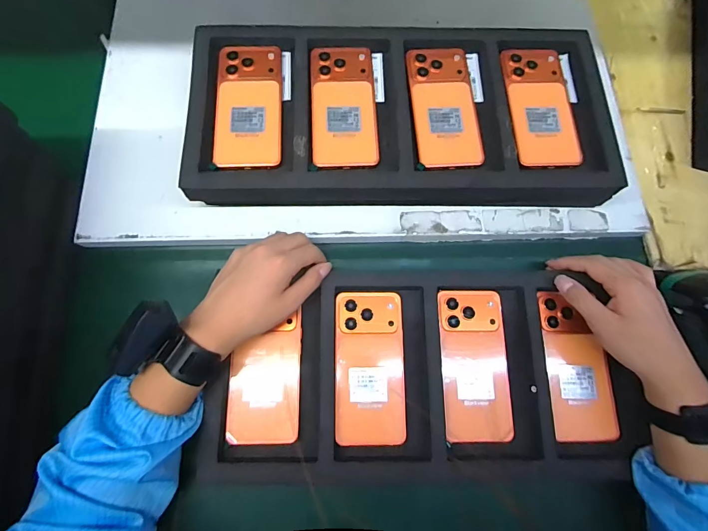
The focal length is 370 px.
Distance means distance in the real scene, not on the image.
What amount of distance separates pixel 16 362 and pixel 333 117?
40.5 centimetres

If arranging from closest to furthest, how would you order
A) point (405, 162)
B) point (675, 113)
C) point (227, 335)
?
point (227, 335) → point (405, 162) → point (675, 113)

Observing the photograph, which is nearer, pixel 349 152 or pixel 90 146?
pixel 349 152

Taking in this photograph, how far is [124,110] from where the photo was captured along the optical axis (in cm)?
48.6

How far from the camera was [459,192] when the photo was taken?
41.2 cm

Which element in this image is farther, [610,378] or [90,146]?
[90,146]

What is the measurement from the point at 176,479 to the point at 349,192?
1.137 ft

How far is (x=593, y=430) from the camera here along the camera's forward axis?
399 millimetres

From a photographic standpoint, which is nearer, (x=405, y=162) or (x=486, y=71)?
(x=405, y=162)

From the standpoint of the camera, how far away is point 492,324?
0.427 m

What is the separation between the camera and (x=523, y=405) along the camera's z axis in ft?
1.323

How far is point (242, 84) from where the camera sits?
0.441 meters

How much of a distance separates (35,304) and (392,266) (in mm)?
380

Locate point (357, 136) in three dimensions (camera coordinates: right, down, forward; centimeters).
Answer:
(0.4, -14.8, 42.7)

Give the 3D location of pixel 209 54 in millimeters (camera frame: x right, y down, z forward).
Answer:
(-170, -249, 438)

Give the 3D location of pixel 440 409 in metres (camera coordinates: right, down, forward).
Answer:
(0.091, 0.153, 0.394)

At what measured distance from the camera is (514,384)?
1.347 feet

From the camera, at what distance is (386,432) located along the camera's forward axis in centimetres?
39.4

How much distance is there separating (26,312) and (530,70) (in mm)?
617

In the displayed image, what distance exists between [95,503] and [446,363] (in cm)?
35.0

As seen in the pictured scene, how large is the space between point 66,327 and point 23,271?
8.8cm

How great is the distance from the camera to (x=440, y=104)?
44.4 cm

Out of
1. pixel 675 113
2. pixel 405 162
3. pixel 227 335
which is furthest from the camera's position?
pixel 675 113
